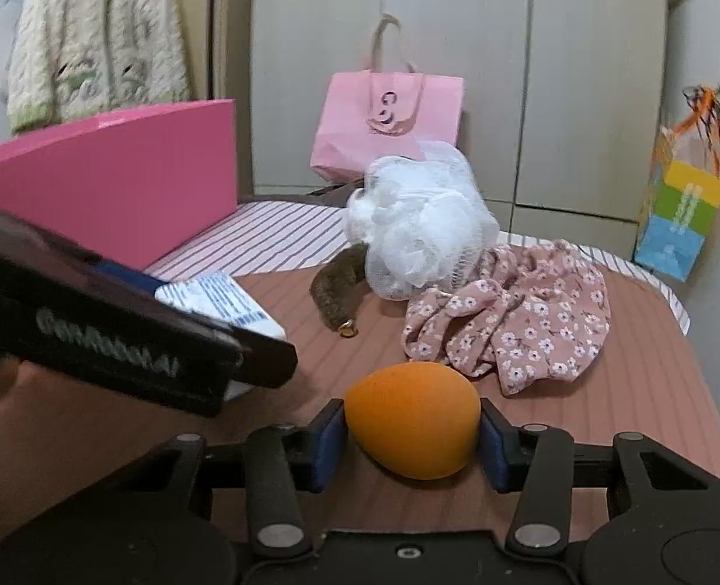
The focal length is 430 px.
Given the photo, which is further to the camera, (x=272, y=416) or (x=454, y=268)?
(x=454, y=268)

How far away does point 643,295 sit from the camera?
282 millimetres

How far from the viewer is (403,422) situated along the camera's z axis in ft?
0.40

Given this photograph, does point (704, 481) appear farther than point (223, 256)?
No

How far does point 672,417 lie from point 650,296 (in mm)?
150

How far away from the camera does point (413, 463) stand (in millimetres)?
122

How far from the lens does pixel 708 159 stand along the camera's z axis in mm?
533

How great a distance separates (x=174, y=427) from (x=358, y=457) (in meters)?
0.08

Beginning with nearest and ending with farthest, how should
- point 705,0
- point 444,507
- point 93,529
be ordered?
point 93,529 < point 444,507 < point 705,0

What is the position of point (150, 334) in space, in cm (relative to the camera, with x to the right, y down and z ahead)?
(-4.9, 0.9, 9.3)

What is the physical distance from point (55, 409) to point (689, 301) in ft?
2.91

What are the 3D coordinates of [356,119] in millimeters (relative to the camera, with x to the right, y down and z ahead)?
(-15, -393, 938)

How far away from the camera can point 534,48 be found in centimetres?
85.2

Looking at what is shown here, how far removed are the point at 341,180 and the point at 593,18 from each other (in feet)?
2.42

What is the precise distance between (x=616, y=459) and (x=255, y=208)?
1.338 ft

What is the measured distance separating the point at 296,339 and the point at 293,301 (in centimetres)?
4.1

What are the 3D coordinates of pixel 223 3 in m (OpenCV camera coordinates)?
(-0.443, -0.882, 1.077)

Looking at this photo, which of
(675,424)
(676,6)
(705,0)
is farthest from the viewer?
(676,6)

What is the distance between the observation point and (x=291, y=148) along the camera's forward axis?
1117mm

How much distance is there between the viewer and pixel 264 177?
3.853ft

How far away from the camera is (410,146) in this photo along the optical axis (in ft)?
2.96

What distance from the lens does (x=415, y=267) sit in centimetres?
21.1

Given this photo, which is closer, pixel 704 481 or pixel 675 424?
pixel 704 481
